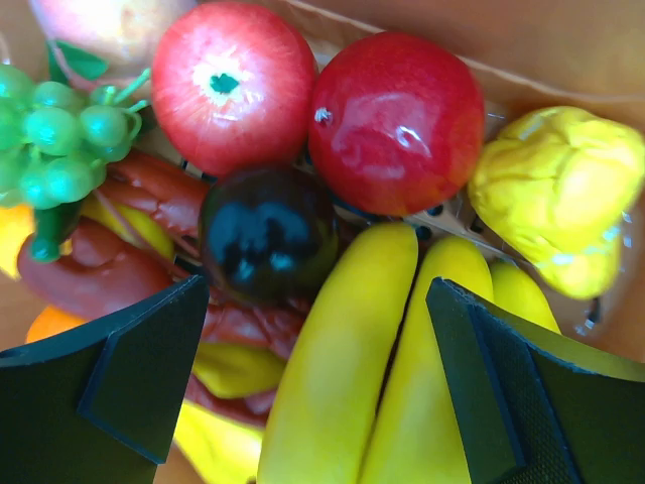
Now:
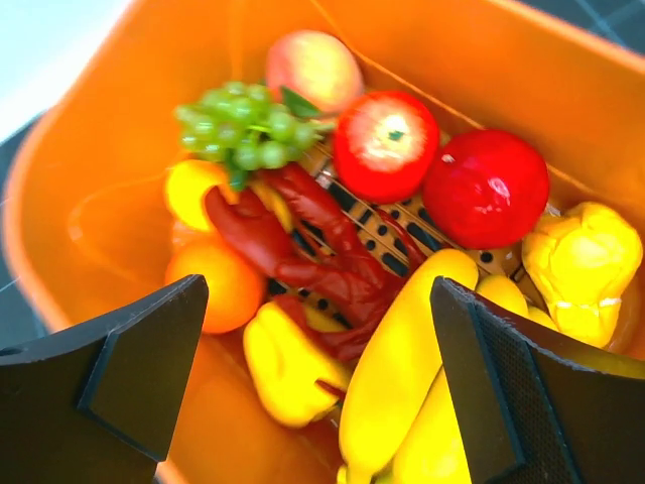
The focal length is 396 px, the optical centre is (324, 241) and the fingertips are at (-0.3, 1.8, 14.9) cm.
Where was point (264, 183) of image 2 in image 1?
[108, 201]
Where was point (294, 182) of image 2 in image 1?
[147, 187]
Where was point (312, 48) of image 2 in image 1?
out of view
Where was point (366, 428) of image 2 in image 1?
out of view
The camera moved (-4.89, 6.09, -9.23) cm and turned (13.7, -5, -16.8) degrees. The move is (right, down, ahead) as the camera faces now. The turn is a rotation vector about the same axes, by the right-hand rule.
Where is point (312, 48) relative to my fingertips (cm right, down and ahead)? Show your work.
Match in image 1: out of view, so can't triangulate
Depth ≈ 27.4 cm
Right of the camera = (x - centre x) × depth / focal length = (312 - 324) × 27.4 / 396 = -0.8 cm
Down from the camera = (y - centre y) × depth / focal length = (48 - 241) × 27.4 / 396 = -13.4 cm
Offset = (right, down, depth) - fingertips = (-0.8, -13.4, 27.4) - (-0.3, 1.8, 14.9) = (-0.5, -15.2, 12.5) cm
Between the fingers? no
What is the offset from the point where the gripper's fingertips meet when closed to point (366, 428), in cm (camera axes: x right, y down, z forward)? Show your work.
Match in image 1: out of view, so can't triangulate
Depth ≈ 19.0 cm
Right of the camera = (x - centre x) × depth / focal length = (366 - 324) × 19.0 / 396 = 2.0 cm
Down from the camera = (y - centre y) × depth / focal length = (428 - 241) × 19.0 / 396 = 9.0 cm
Offset = (right, down, depth) - fingertips = (2.0, 9.0, 19.0) - (-0.3, 1.8, 14.9) = (2.3, 7.2, 4.1) cm
Between the fingers? no
